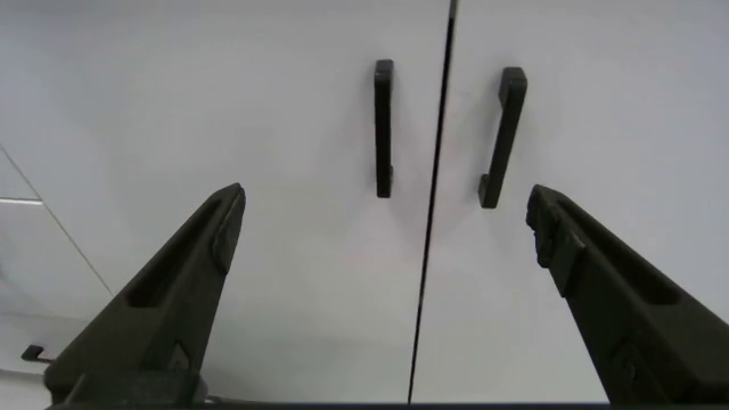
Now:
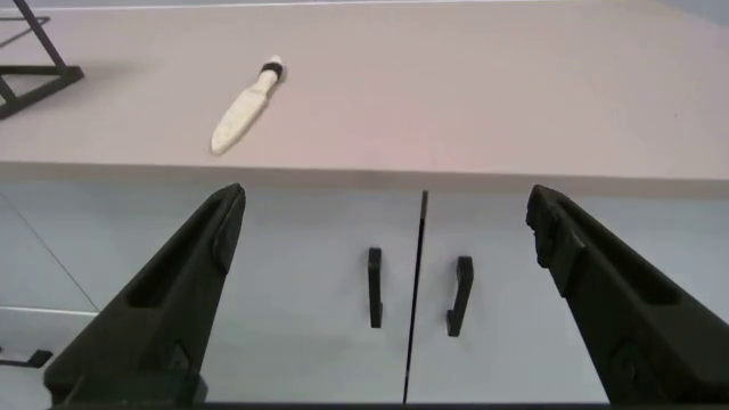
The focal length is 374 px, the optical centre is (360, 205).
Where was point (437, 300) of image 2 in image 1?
[469, 149]
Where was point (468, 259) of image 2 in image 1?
[518, 71]
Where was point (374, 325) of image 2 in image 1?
[381, 194]
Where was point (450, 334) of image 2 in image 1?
[484, 205]
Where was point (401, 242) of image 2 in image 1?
[421, 40]
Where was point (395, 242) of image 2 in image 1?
[413, 41]
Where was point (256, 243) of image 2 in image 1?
[223, 60]
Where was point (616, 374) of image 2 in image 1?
on the gripper
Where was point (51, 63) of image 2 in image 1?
out of view
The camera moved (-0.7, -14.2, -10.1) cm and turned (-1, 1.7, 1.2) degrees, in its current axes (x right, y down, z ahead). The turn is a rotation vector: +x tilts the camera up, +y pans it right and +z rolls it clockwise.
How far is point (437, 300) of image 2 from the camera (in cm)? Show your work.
Same point in image 1: (469, 149)
Lens distortion: small
Corrected for the turn = (469, 149) rotated by (1, -1.7, -1.2) degrees = (456, 141)
Parallax in y = 141 - 300 = -159 px
Pixels from centre = 141 - 205 = -64 px
Depth = (focal length × move down - pixels from centre × move ahead) / parallax = (374 × (-14.2) - (-64) × (-10.1)) / (-159) = (-5310.8 - 646.4) / (-159) = -5957.2 / (-159) = 37.5 cm
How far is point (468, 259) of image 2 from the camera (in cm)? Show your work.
Same point in image 1: (518, 71)
Lens distortion: small
Corrected for the turn = (518, 71) rotated by (1, -1.7, -1.2) degrees = (503, 62)
Parallax in y = 62 - 259 = -197 px
Pixels from centre = 62 - 205 = -143 px
Depth = (focal length × move down - pixels from centre × move ahead) / parallax = (374 × (-14.2) - (-143) × (-10.1)) / (-197) = (-5310.8 - 1444.3) / (-197) = -6755.1 / (-197) = 34.3 cm
